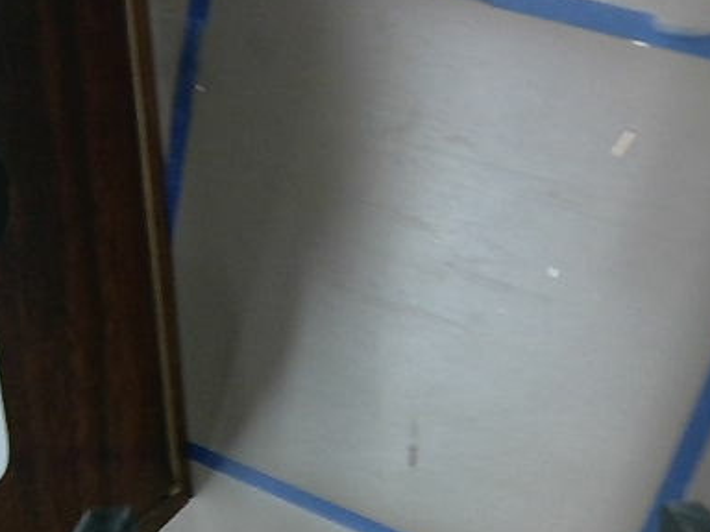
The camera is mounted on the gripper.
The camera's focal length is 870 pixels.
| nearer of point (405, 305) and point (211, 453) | point (405, 305) |
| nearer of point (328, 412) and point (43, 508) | point (43, 508) |
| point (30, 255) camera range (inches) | 12.0 |
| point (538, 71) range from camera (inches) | 12.6 |
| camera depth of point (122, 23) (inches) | 13.7 |
